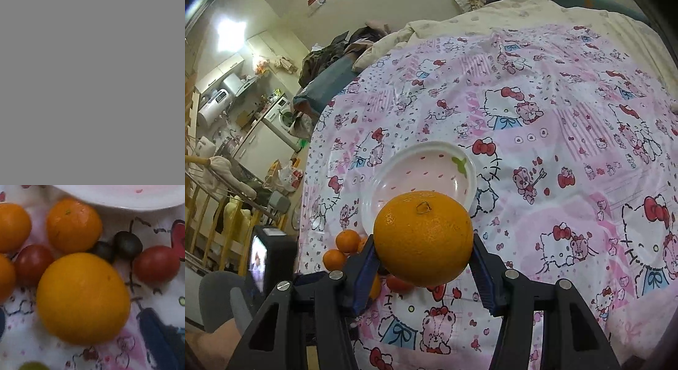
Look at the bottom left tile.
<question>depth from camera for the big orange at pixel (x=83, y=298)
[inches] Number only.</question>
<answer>4.0</answer>
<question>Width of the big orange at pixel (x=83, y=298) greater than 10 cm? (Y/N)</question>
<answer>N</answer>
